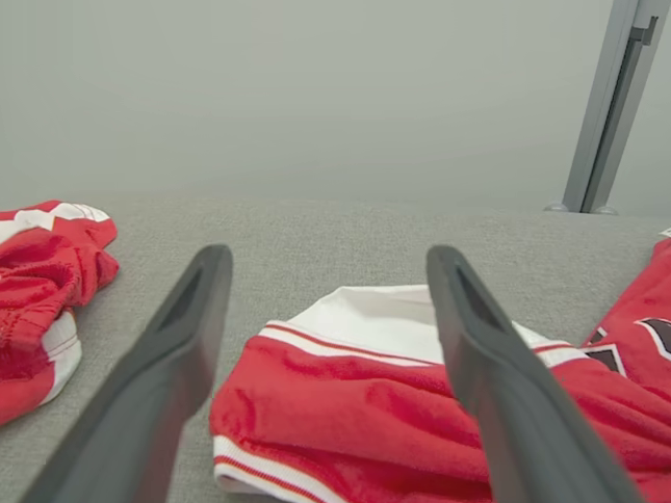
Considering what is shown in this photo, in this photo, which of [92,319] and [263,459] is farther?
[92,319]

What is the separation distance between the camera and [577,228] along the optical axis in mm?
409

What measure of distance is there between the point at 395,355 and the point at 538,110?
20.77 inches

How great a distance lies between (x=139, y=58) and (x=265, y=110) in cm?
18.4

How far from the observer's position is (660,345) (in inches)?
9.16

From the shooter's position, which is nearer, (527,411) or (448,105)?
(527,411)

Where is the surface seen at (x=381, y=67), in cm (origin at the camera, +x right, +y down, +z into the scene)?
(6.0, -24.1, 65.1)

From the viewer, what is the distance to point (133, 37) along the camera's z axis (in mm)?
670

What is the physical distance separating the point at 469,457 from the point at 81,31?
729mm

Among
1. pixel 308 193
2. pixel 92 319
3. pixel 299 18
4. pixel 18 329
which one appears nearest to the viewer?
pixel 18 329

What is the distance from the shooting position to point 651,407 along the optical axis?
0.18 meters

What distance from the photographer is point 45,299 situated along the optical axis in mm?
270

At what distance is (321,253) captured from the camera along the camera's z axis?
36.5 centimetres

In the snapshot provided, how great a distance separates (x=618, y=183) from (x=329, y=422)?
66.4 cm

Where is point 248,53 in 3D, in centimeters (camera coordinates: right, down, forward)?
(-11.5, -26.3, 66.3)

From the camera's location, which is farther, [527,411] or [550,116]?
[550,116]

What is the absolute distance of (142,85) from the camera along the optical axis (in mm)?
705

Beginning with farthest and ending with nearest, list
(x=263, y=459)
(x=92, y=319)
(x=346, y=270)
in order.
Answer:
1. (x=346, y=270)
2. (x=92, y=319)
3. (x=263, y=459)

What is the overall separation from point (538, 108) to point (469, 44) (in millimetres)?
126

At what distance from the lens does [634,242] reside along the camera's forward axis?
0.38 meters

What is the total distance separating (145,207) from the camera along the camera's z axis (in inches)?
17.39

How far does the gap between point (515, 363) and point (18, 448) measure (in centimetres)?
23.5

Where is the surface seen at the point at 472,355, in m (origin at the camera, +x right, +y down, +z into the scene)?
(0.021, 0.016, 0.079)
